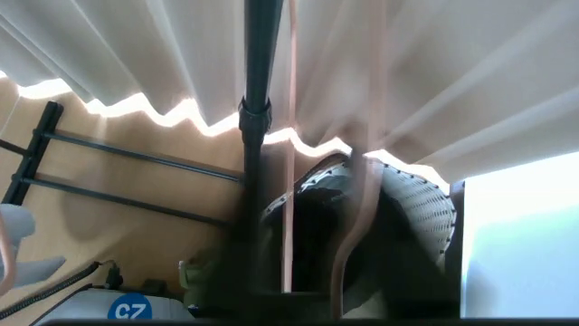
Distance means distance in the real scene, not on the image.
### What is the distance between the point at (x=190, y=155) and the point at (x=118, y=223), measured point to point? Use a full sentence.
The Euclidean distance from the point at (x=190, y=155) to the point at (x=118, y=223) measures 30.3 cm.

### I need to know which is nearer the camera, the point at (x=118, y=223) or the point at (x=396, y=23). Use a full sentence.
Of the point at (x=118, y=223) and the point at (x=396, y=23), the one in front from the camera's view is the point at (x=396, y=23).

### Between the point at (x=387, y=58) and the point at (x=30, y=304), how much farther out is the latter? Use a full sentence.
The offset in depth of the point at (x=30, y=304) relative to the point at (x=387, y=58) is 23.1 cm.

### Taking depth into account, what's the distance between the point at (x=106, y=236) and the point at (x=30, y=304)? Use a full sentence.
The point at (x=106, y=236) and the point at (x=30, y=304) sit about 26.1 cm from each other.

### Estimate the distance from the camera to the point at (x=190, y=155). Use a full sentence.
The point at (x=190, y=155) is at a depth of 97.2 cm.

